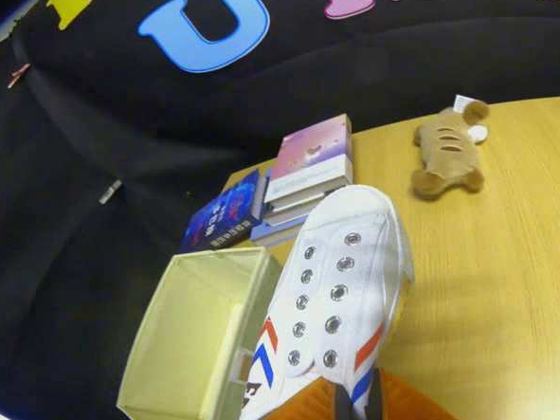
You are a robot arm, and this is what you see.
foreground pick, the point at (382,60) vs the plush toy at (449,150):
plush toy at (449,150)
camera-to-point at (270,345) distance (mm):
145
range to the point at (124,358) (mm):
877
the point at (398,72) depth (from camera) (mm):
639
